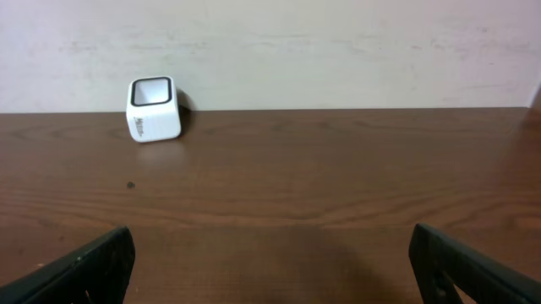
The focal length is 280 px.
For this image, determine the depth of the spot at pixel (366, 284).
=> 256 millimetres
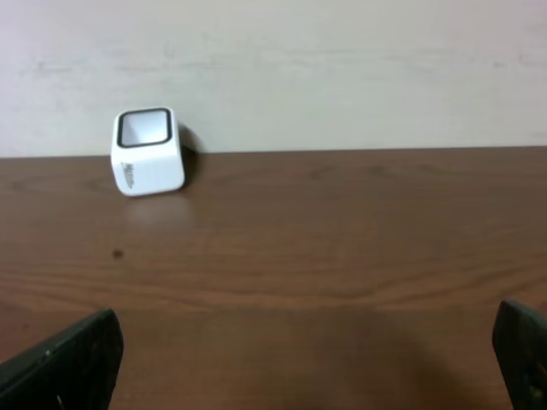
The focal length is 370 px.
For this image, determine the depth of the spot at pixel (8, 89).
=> 613 millimetres
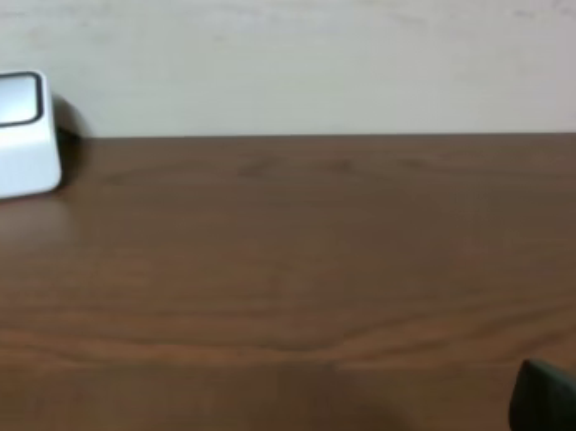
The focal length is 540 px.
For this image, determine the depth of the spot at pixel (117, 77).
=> 572 millimetres
